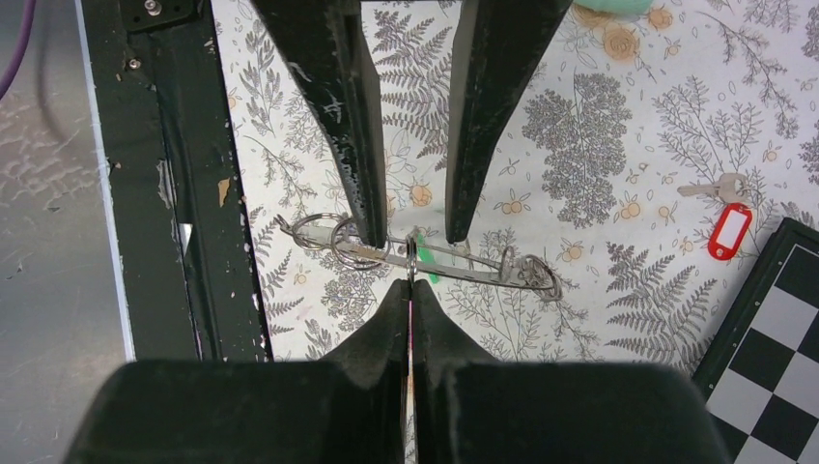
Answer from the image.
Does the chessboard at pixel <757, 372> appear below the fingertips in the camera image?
yes

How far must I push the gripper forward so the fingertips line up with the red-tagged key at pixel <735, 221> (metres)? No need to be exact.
0.14m

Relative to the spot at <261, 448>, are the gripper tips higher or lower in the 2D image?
higher

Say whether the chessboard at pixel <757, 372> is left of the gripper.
no

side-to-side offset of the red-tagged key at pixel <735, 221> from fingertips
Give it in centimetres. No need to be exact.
right 26cm

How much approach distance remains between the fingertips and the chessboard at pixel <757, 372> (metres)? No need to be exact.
0.04m

